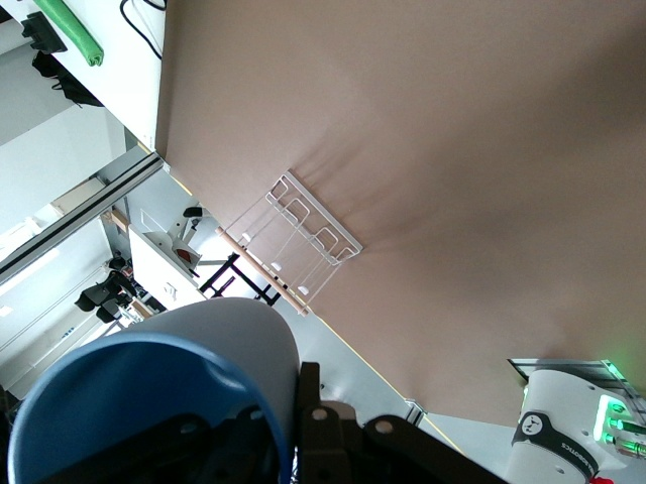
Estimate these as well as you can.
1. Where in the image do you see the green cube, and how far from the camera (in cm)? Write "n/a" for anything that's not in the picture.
n/a
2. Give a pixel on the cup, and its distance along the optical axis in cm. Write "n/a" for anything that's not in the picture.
(152, 393), 17.1 centimeters
